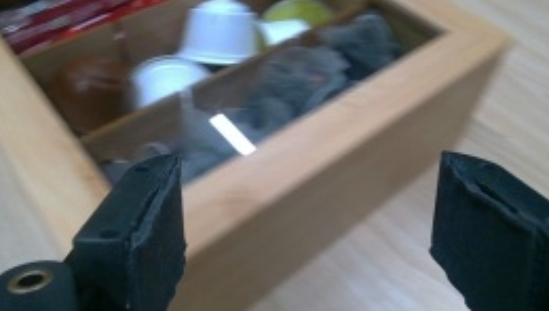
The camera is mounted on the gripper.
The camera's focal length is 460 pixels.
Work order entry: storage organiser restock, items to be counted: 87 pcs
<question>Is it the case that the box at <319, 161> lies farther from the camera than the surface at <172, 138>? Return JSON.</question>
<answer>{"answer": false}</answer>
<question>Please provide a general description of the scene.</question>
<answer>An open wooden box with compartments rests on a pale wood-toned surface. It holds small white cup-shaped items, dark grey crumpled-looking items and some red items, and the image is rather blurry. Two black gripper fingers are visible at the lower left and right.</answer>
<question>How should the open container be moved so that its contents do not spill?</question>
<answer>Keep it level and upright.</answer>
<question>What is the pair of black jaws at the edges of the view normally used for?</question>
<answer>They are normally used for grasping and holding objects.</answer>
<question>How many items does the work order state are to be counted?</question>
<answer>87 pcs</answer>
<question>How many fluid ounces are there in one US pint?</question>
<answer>There are 16 US fluid ounces in one US pint.</answer>
